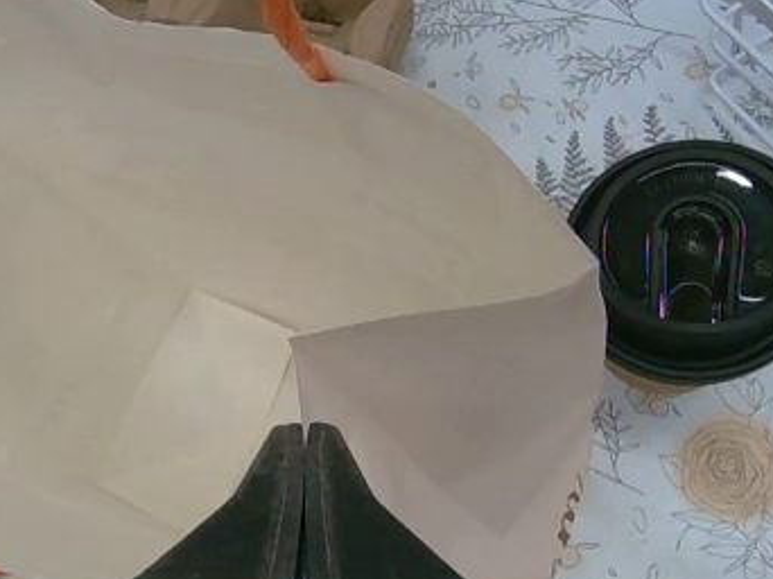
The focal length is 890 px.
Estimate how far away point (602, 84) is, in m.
0.432
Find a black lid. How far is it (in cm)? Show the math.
Location: (708, 238)
Opposite edges: (677, 142), (741, 373)
Size in the image = sqrt((741 - 677)^2 + (373 - 142)^2) = 240 px
True size: about 8.4 cm
Depth = focal length * true size / size in the image = 890 * 8.4 / 240 = 31.1 cm
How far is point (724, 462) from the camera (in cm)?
37.4
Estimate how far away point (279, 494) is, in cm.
11.2
